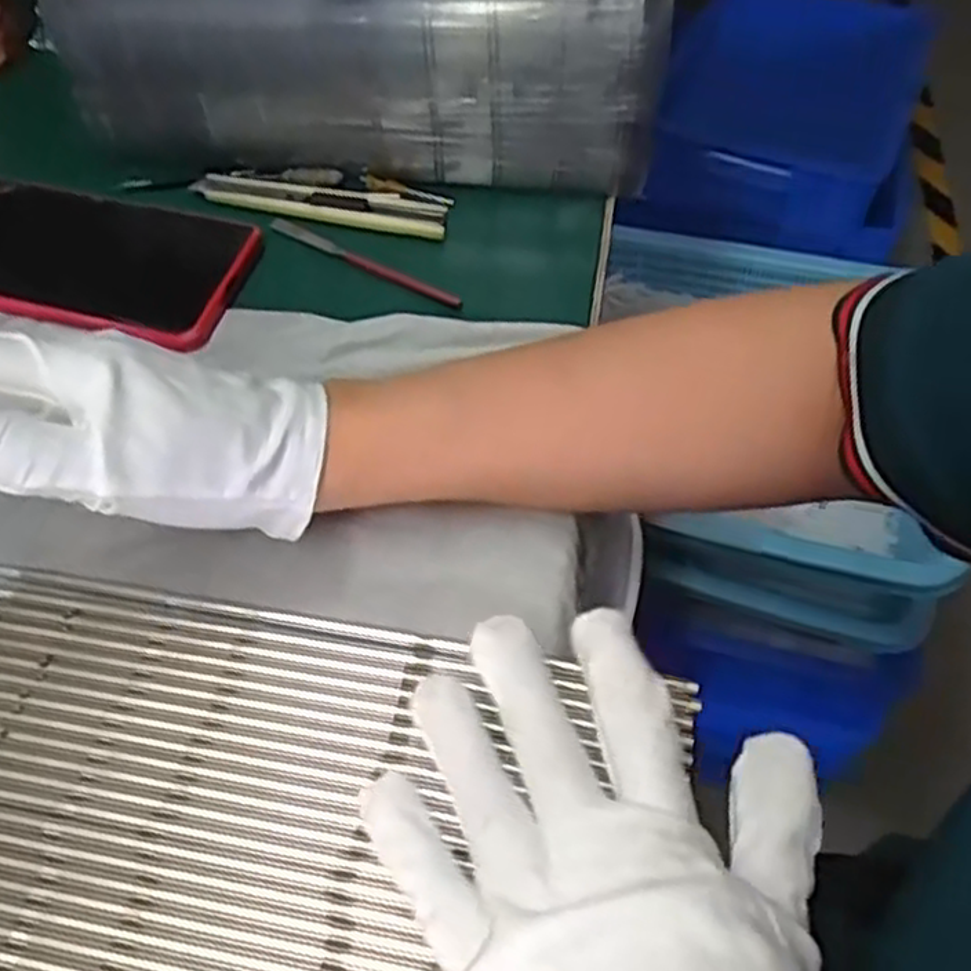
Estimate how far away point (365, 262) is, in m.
0.444
